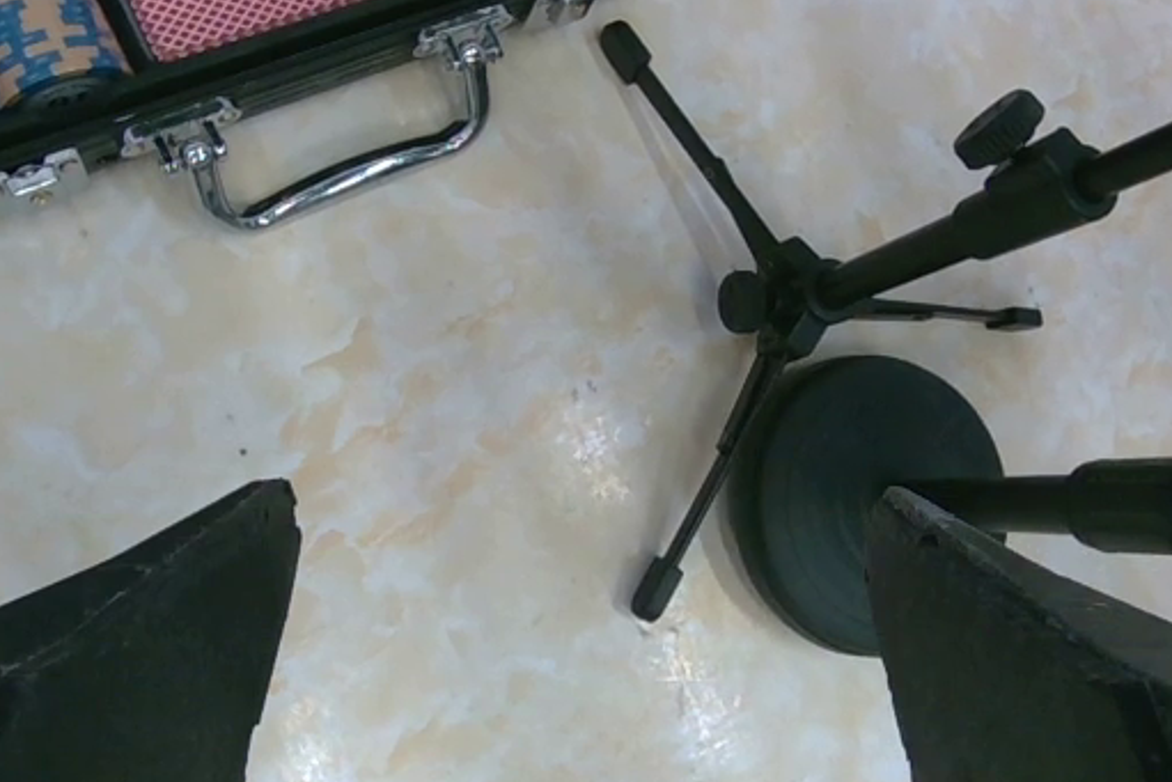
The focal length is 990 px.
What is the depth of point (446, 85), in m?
0.352
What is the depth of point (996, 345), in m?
0.417
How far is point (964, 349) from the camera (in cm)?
41.1
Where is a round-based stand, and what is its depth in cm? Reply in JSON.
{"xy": [868, 425], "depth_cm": 36.3}
